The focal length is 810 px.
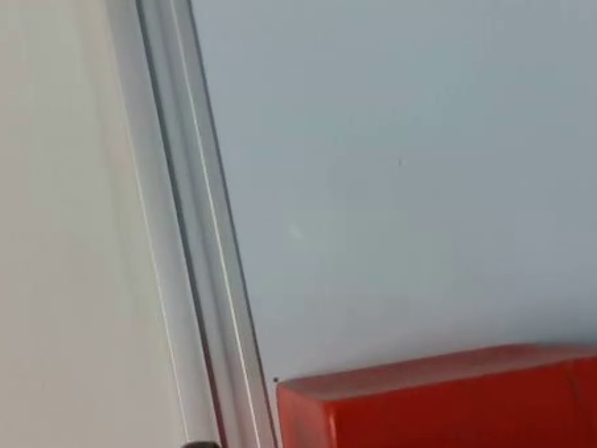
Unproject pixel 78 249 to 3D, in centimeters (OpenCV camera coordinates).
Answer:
(-4.8, 0.5, 17.4)

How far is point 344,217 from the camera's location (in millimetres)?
182

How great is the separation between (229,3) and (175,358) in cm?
8.0

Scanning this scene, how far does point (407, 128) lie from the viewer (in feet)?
0.619

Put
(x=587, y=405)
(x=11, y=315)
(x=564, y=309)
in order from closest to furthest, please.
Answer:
(x=587, y=405)
(x=11, y=315)
(x=564, y=309)

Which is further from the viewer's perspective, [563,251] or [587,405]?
[563,251]

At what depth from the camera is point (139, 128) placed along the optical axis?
6.99 inches

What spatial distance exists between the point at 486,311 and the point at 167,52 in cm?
9.2

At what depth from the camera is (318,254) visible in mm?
180

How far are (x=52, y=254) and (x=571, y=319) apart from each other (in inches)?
4.65

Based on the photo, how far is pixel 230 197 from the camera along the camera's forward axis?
178 mm

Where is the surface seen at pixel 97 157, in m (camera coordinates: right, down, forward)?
(-0.044, -0.015, 0.178)

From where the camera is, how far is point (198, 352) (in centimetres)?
17.2

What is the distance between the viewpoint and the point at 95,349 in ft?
0.563

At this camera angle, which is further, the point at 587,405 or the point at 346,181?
the point at 346,181

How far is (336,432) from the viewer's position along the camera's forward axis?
0.119m

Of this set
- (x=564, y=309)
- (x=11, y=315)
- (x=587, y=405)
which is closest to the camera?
(x=587, y=405)

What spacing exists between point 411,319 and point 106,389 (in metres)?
0.069

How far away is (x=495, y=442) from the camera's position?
123mm

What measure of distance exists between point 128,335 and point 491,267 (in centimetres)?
8.3

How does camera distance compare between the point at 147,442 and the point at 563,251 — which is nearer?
the point at 147,442

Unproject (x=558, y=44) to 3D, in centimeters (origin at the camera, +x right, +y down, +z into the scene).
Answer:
(6.2, -4.3, 20.0)

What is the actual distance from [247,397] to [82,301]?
0.041m
